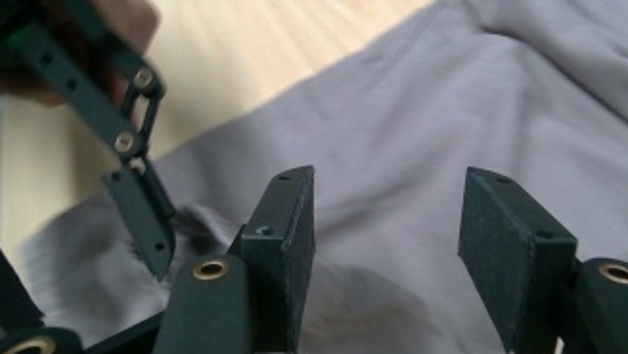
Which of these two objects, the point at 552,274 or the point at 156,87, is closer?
the point at 552,274

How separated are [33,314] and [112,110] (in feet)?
0.251

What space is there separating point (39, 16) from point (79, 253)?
0.108 meters

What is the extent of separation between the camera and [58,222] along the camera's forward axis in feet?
0.686

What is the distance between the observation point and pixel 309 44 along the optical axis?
271mm

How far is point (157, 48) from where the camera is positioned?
0.293m

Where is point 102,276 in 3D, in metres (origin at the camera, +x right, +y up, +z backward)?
(-0.096, -0.046, -0.199)

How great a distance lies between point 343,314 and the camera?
0.173 meters

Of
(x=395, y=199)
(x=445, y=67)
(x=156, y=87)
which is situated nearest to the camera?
(x=156, y=87)

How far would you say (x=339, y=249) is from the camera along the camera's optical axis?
189 mm

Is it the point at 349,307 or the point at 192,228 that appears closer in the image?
the point at 349,307

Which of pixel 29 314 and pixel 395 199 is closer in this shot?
pixel 29 314

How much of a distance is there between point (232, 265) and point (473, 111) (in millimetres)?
185

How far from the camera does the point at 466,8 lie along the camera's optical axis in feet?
0.880

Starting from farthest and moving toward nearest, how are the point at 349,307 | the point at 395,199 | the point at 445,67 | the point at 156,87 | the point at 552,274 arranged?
the point at 445,67 > the point at 395,199 > the point at 349,307 > the point at 156,87 > the point at 552,274

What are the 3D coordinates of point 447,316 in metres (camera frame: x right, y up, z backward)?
(0.054, -0.056, -0.165)

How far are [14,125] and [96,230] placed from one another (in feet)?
0.379

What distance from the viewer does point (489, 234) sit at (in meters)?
0.084

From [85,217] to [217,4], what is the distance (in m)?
0.183

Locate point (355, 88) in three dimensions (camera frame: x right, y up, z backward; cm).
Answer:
(2.5, 5.2, -24.3)

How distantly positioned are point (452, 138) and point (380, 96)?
50mm

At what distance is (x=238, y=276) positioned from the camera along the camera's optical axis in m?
0.069

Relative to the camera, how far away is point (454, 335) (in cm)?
16.1
